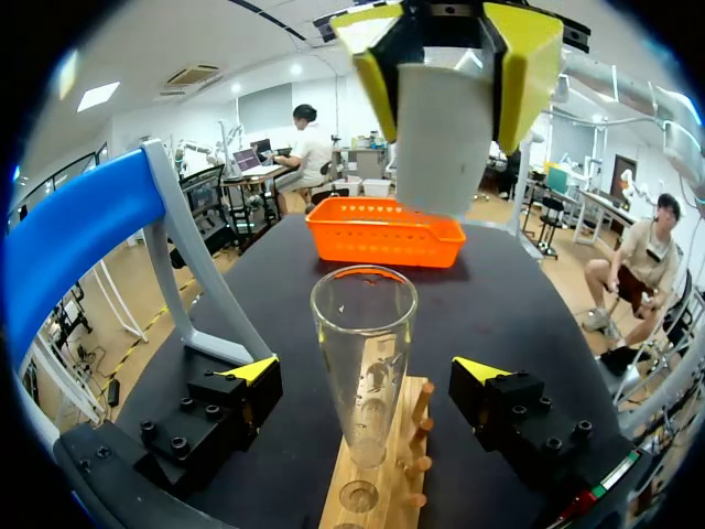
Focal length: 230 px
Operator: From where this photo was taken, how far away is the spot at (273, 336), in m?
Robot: Approx. 0.297 m
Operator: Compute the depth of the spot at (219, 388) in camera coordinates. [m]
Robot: Approx. 0.060 m
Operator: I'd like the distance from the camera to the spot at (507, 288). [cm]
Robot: Approx. 37.7 cm
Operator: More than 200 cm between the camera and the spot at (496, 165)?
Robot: Yes
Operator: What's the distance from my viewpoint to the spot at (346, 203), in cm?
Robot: Approx. 51.5 cm
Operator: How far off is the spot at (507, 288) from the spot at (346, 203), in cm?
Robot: Approx. 38.5 cm
